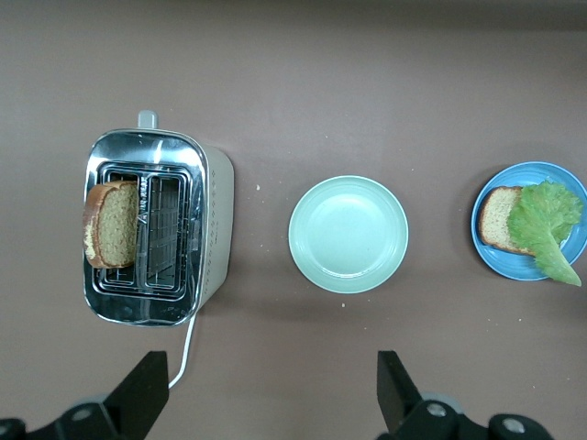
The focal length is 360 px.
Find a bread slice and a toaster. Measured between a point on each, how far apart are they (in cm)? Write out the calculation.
Bread slice: at (111, 210), depth ≈ 41.2 cm
Toaster: at (184, 176), depth ≈ 42.9 cm
Difference across the image ≈ 9.1 cm
Depth difference = 42.9 − 41.2 = 1.7 cm
Straight-line distance = √(difference across the image² + depth difference²) = √(9.1² + 1.7²) = 9.3 cm
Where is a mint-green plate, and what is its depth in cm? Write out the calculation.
Position in the image: (347, 224)
Opposite edges: (289, 234), (407, 234)
Apparent size = 407 − 289 = 118 px
True size ≈ 19.7 cm
Distance = focal length × true size ÷ apparent size = 360 × 19.7 ÷ 118 = 60.1 cm
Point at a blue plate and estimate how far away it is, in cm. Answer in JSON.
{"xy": [515, 266], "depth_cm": 60.0}
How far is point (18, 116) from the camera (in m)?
0.608
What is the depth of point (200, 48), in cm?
58.9
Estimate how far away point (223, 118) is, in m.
0.600
